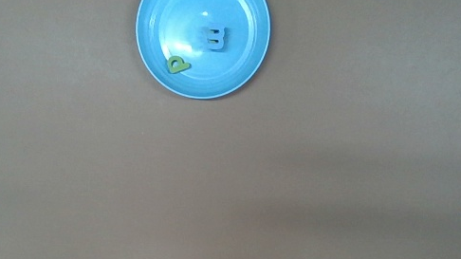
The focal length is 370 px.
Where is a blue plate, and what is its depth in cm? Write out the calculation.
Pixel: (202, 21)
Endpoints: (136, 27), (269, 27)
Apparent size = 269 - 136 = 133 px
True size ≈ 19.8 cm
Distance = focal length × true size / apparent size = 370 × 19.8 / 133 = 55.1 cm
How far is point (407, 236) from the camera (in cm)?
61.7
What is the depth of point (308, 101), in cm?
57.9
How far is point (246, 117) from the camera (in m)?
0.589
